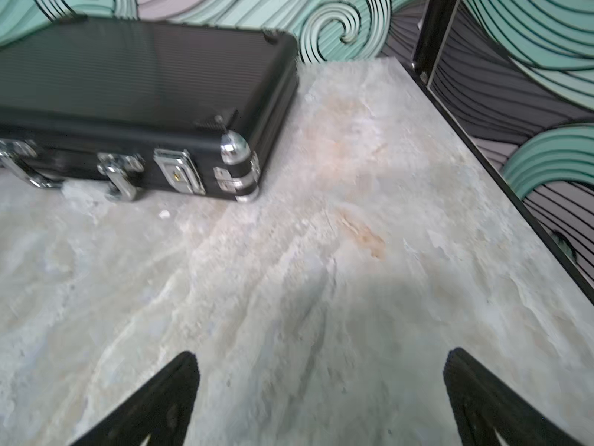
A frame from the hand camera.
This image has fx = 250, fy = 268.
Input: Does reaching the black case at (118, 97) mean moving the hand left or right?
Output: Left
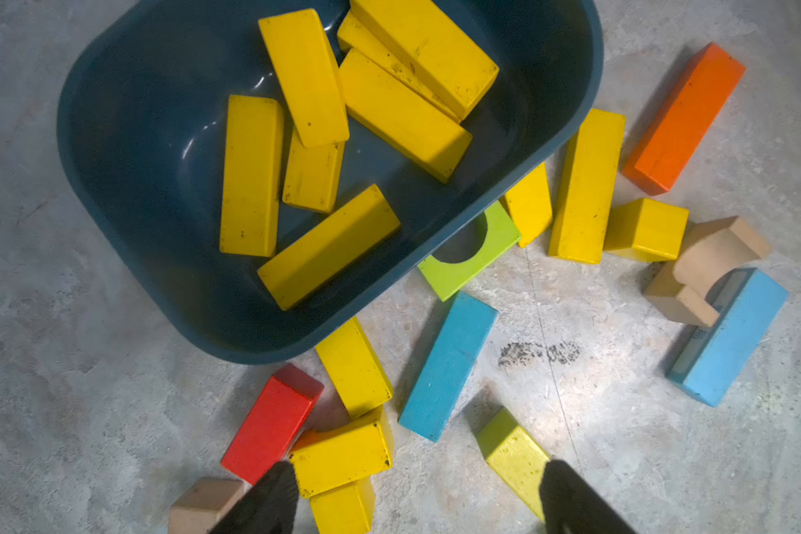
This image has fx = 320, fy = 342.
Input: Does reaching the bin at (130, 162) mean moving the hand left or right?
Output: Left
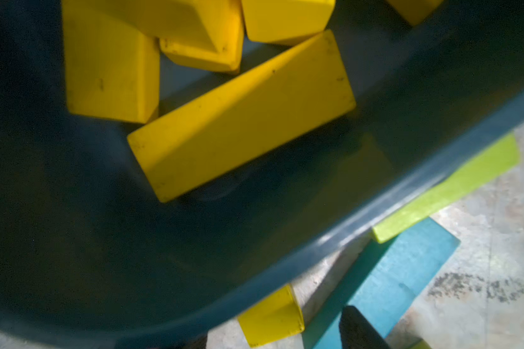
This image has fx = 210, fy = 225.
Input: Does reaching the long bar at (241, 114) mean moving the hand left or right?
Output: Left
